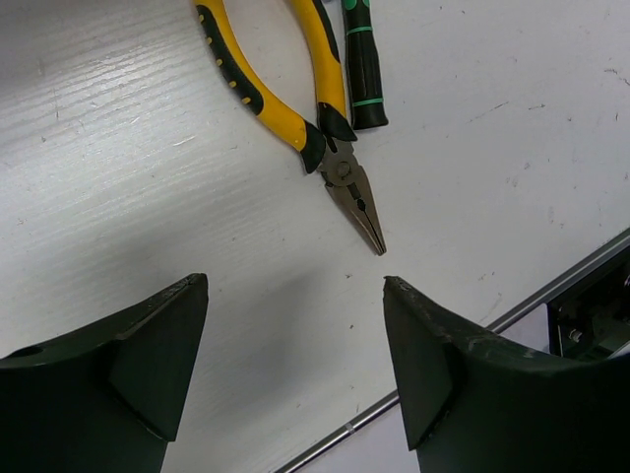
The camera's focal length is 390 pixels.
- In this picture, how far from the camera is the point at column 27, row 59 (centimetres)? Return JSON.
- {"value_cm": 15.2}
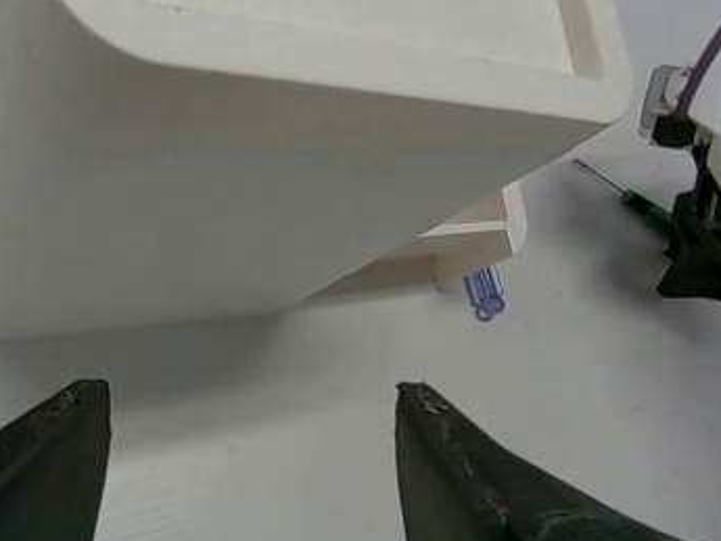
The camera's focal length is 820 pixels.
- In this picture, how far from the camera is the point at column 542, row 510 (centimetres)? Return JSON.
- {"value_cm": 8.8}
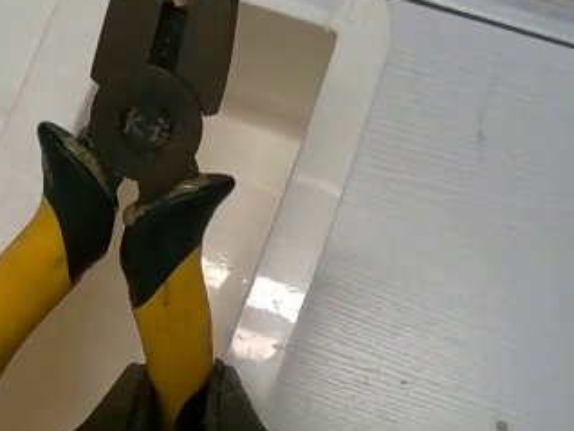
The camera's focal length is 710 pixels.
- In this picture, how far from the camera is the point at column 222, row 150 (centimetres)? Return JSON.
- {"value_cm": 25.8}
